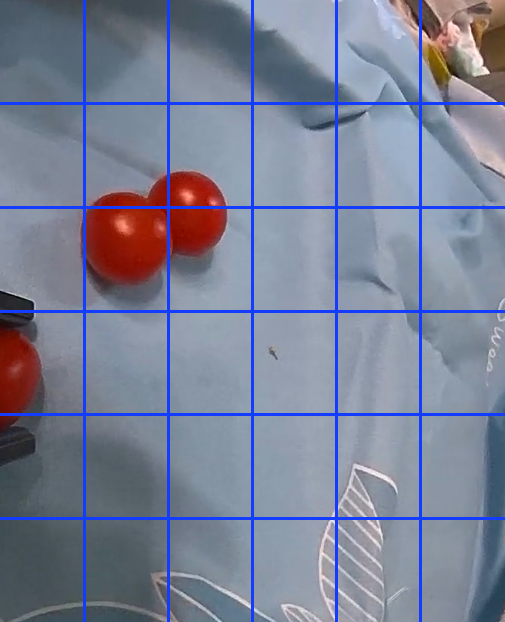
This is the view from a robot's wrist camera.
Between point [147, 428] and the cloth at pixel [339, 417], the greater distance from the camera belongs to the cloth at pixel [339, 417].
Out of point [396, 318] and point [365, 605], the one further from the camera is point [396, 318].
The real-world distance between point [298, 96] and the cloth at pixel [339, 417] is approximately 0.164m.
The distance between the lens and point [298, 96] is 0.232m.
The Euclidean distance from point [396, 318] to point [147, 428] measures 0.128m.
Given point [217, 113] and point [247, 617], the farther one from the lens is point [217, 113].
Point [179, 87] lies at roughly 0.188m from the camera.
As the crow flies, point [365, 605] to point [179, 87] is 0.237m.
